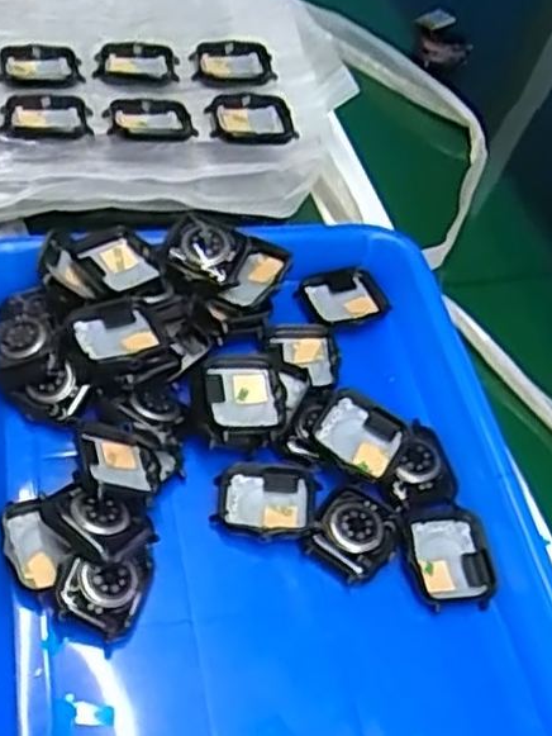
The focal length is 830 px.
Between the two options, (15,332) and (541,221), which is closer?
(15,332)

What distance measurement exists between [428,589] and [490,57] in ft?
2.792

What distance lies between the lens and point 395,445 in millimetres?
402

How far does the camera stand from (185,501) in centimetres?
38.0

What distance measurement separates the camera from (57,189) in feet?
1.481

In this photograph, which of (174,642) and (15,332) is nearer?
(174,642)

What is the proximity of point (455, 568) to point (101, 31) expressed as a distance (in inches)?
14.76

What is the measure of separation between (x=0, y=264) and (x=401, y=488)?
23.0 centimetres

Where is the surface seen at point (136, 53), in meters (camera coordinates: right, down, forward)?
(-0.082, -0.178, 0.500)

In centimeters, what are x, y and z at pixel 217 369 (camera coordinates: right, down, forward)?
(-2.9, 0.1, 40.1)

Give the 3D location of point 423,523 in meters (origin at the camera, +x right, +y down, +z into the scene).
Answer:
(0.067, 0.073, 0.387)

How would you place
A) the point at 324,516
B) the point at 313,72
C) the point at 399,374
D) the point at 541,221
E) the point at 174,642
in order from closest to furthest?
the point at 174,642 < the point at 324,516 < the point at 399,374 < the point at 313,72 < the point at 541,221

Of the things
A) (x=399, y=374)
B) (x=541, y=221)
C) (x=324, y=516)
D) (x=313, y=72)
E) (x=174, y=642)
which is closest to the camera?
(x=174, y=642)

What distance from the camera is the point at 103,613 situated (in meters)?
0.325

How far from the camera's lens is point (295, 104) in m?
0.510

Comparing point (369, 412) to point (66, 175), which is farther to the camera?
point (66, 175)

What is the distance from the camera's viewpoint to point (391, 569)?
373 millimetres

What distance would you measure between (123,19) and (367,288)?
228mm

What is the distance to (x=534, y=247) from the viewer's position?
7.325 ft

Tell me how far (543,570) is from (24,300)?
28.6cm

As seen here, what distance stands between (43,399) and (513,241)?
1.864m

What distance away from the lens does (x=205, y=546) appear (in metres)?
0.371

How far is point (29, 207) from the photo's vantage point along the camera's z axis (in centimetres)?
44.9
